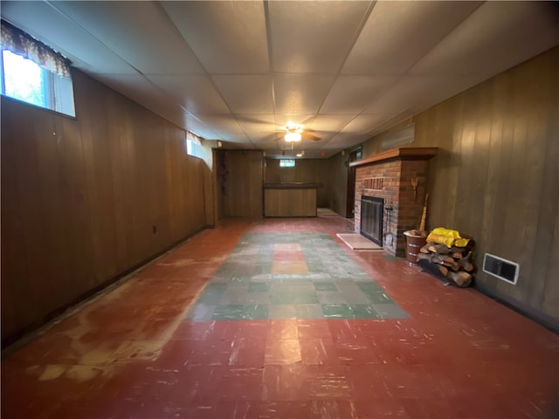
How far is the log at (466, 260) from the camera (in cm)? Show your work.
Edges: (470, 251), (470, 272)
Physical size ~ 24.0 cm
Size in pixels = 272 - 251 = 21 px
Focal length ~ 220 px
Distance = focal length * physical size / size in pixels = 220 * 24.0 / 21 = 251.4 cm
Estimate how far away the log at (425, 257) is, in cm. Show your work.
Edges: (417, 257), (432, 256)
Physical size ~ 19.7 cm
Size in pixels = sqrt((432 - 417)**2 + (257 - 256)**2) = 15 px
Distance = focal length * physical size / size in pixels = 220 * 19.7 / 15 = 288.9 cm
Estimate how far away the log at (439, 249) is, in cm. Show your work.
Edges: (426, 246), (449, 249)
Physical size ~ 28.0 cm
Size in pixels = sqrt((449 - 426)**2 + (249 - 246)**2) = 23 px
Distance = focal length * physical size / size in pixels = 220 * 28.0 / 23 = 267.8 cm
